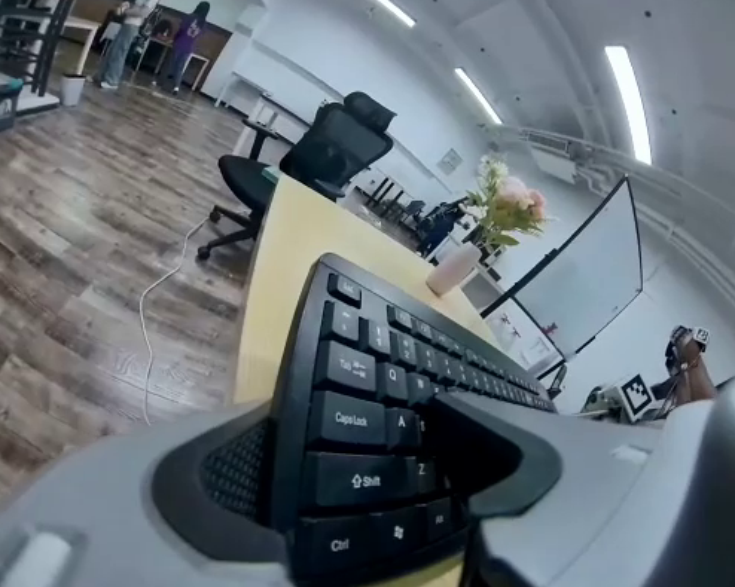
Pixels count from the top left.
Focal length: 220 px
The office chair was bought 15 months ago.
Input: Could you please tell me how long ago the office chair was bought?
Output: 15 months ago
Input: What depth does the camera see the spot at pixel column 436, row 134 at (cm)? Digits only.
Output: 423
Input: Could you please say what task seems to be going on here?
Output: The gripper seems to be grasping or moving a computer keyboard.
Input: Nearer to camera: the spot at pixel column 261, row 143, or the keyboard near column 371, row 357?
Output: keyboard near column 371, row 357
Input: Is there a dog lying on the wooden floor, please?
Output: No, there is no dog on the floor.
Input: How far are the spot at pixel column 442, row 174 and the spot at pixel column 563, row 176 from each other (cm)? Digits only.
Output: 262
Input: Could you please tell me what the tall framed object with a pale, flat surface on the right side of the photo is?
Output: A whiteboard
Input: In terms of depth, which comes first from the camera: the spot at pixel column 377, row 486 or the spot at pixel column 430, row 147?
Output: spot at pixel column 377, row 486
